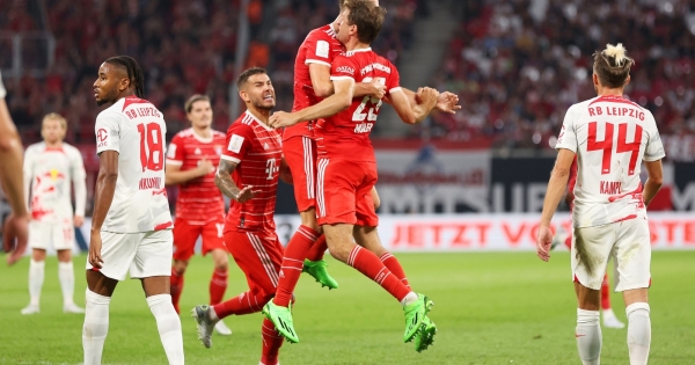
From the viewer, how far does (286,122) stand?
43.2ft

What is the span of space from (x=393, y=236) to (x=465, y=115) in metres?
11.7

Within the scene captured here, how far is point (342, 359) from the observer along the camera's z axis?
54.5ft

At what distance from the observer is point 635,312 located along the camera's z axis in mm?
12516

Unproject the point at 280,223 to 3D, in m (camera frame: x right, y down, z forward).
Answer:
(-1.31, 0.80, 38.59)

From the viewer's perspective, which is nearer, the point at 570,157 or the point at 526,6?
the point at 570,157

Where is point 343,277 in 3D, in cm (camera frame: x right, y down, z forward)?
(-7, 154, 3195)

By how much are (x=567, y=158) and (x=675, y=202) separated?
3080 cm

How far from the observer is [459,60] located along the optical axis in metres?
55.6

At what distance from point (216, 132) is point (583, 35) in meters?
35.8

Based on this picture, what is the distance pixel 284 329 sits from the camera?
525 inches

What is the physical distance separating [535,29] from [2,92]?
49511 millimetres

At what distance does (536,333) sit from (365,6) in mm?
6942

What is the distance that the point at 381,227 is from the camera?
131 feet

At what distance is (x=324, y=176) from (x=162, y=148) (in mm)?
1270

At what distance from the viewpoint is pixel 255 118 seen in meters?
15.2

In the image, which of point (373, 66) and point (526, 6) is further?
point (526, 6)

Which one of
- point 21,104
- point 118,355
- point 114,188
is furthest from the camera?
point 21,104

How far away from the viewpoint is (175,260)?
20.4m

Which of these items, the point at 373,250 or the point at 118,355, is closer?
the point at 373,250

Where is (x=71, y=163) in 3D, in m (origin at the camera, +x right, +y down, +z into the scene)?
(-3.35, -0.22, 23.83)

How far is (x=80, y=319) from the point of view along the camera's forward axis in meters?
21.9

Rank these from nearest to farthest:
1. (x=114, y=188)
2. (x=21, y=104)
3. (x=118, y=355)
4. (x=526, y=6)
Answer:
1. (x=114, y=188)
2. (x=118, y=355)
3. (x=21, y=104)
4. (x=526, y=6)
